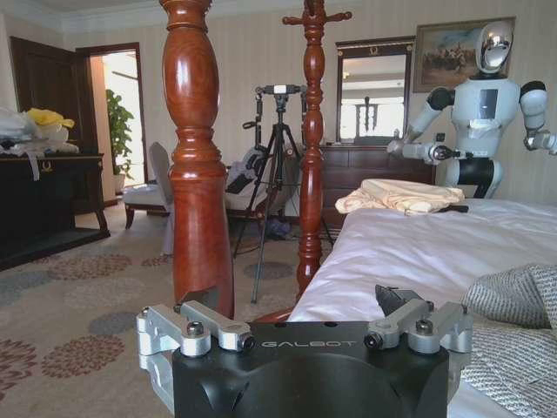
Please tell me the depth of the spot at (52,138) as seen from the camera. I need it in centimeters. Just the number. 282
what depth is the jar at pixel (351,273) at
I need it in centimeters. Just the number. jar not found
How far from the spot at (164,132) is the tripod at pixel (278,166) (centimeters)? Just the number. 247
